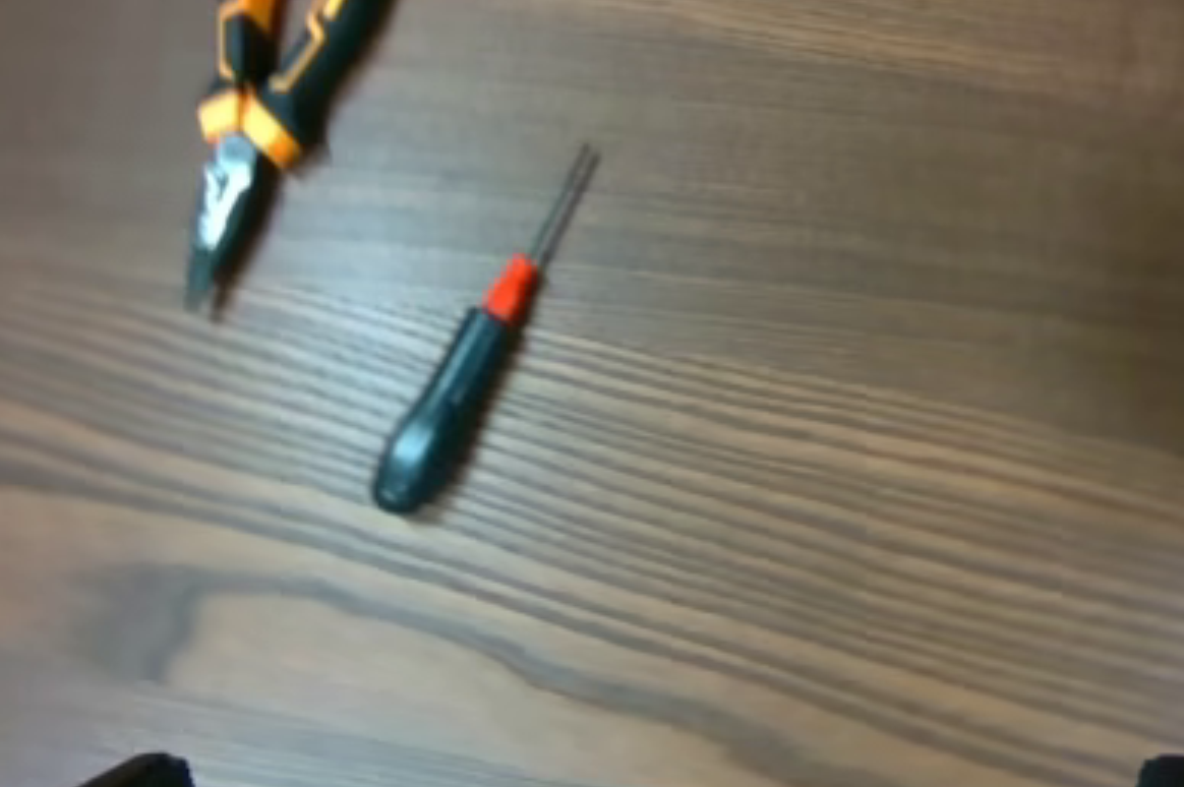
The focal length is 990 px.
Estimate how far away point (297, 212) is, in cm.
36.8
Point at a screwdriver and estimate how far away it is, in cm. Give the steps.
Pixel: (422, 452)
Opposite edges: (389, 511), (587, 182)
Size in the image = √((587 - 389)² + (511 - 182)²) = 384 px
True size ≈ 13.7 cm
Depth = focal length · true size / size in the image = 990 · 13.7 / 384 = 35.3 cm
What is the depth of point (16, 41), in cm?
38.8
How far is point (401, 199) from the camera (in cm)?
36.6
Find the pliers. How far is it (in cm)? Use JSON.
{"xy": [260, 111], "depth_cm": 35.3}
